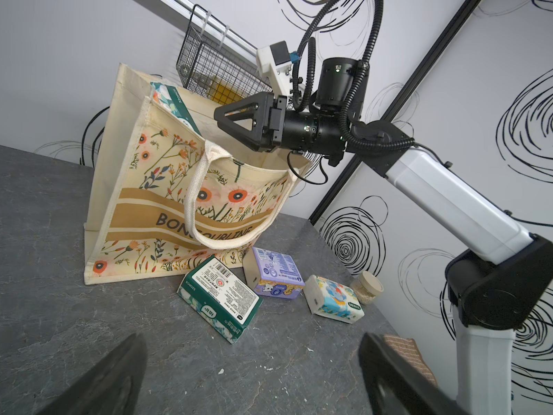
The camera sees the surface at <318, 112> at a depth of 368 millimeters.
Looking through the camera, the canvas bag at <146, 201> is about 339 millimeters away.
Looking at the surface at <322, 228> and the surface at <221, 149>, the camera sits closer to the surface at <221, 149>.
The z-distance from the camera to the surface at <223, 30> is 535 millimeters.
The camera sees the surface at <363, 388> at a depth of 519 millimeters.
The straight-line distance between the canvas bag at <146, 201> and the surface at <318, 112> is 295 millimeters.
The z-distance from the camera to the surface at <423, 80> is 920 millimeters.
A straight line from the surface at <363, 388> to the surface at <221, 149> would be 555 millimeters long.
